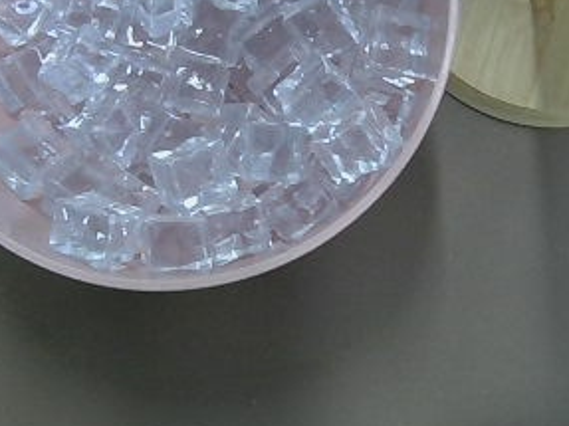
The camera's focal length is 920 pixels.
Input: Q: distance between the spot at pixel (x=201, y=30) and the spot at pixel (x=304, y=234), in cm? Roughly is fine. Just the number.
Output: 10
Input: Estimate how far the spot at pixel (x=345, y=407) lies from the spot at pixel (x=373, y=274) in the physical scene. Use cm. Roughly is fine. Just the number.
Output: 6
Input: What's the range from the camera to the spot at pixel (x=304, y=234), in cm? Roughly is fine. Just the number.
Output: 33
